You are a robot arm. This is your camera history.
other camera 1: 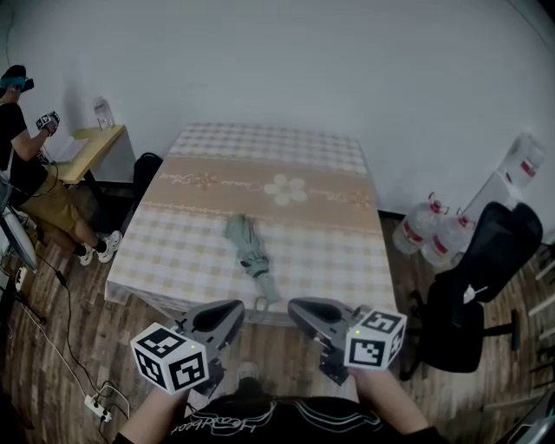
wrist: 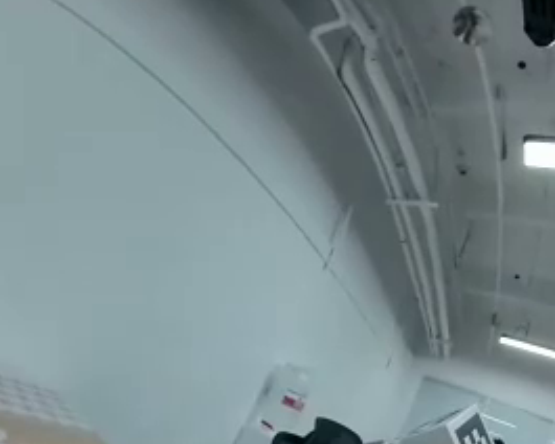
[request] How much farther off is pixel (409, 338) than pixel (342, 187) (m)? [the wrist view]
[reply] 1.91 m.
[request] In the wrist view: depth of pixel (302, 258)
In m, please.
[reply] 2.25 m.
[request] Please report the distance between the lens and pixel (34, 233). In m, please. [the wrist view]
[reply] 0.91 m.
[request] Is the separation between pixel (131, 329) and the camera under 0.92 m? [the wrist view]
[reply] No.
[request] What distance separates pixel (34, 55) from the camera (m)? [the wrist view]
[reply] 0.97 m.
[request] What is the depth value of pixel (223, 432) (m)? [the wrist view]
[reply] 1.60 m.
